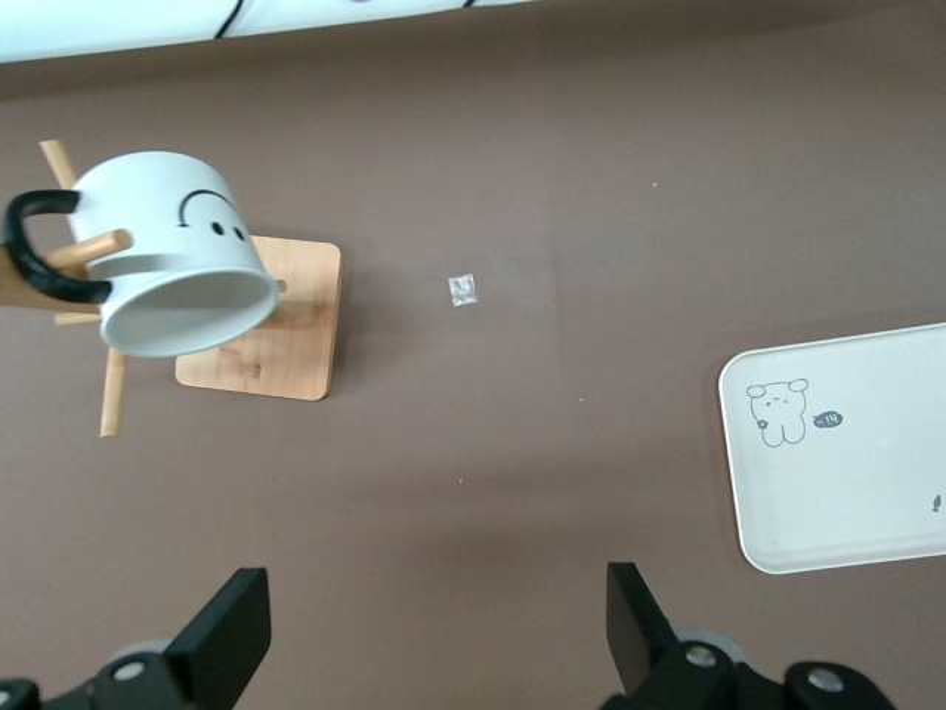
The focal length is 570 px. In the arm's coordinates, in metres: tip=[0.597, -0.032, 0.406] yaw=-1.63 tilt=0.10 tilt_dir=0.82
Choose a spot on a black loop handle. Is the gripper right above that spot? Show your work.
Black loop handle: pixel (24, 206)
Going straight down, the gripper lands at: (499, 412)
Error right in the image ≈ -0.218 m
Error up in the image ≈ 0.138 m
Image right, in the arm's axes = (cos(yaw), sin(yaw)) = (cos(-1.63), sin(-1.63)) = (-0.059, -0.998)
Image up, in the arm's axes = (-sin(yaw), cos(yaw)) = (0.998, -0.059)
Move = error right · image right + error up · image up = -0.218 · (-0.059, -0.998) + 0.138 · (0.998, -0.059) = (0.151, 0.209) m
Goal = tip + move = (0.597, -0.032) + (0.151, 0.209) = (0.748, 0.177) m
Distance to move = √(0.151² + 0.209²) = 0.258 m
Lined up (within 0.02 m)? 0.258 ≥ 0.02, so no
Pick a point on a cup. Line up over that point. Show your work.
Cup: pixel (192, 237)
Going straight down, the gripper lands at: (499, 412)
Error right in the image ≈ -0.157 m
Error up in the image ≈ 0.130 m
Image right, in the arm's axes = (cos(yaw), sin(yaw)) = (cos(-1.63), sin(-1.63)) = (-0.059, -0.998)
Image up, in the arm's axes = (-sin(yaw), cos(yaw)) = (0.998, -0.059)
Move = error right · image right + error up · image up = -0.157 · (-0.059, -0.998) + 0.130 · (0.998, -0.059) = (0.139, 0.149) m
Goal = tip + move = (0.597, -0.032) + (0.139, 0.149) = (0.736, 0.117) m
Distance to move = √(0.139² + 0.149²) = 0.204 m
Lined up before moving (within 0.02 m)? 0.204 ≥ 0.02, so no
